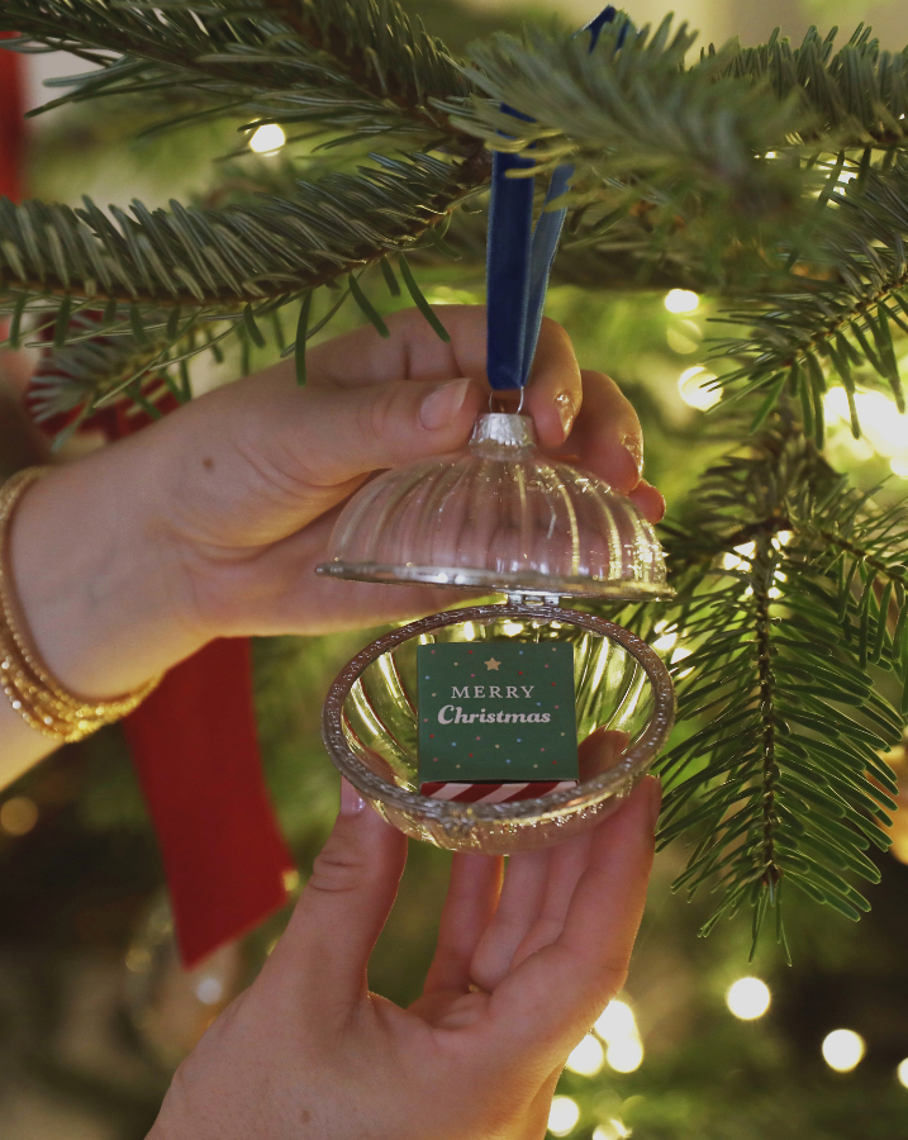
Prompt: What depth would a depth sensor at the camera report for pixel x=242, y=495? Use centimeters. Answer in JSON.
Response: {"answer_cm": 38.2}

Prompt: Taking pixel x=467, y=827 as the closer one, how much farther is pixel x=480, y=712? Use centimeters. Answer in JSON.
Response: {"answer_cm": 5.5}

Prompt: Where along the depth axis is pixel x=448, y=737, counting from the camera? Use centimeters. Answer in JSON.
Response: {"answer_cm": 34.0}

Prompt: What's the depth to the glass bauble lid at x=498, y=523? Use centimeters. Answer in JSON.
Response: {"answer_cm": 25.7}

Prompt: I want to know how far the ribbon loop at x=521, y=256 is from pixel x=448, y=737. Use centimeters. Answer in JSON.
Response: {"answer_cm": 15.4}

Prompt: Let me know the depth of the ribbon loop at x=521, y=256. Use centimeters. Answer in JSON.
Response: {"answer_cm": 25.0}

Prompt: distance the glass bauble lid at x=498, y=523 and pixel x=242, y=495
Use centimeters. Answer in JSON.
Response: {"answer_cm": 15.1}

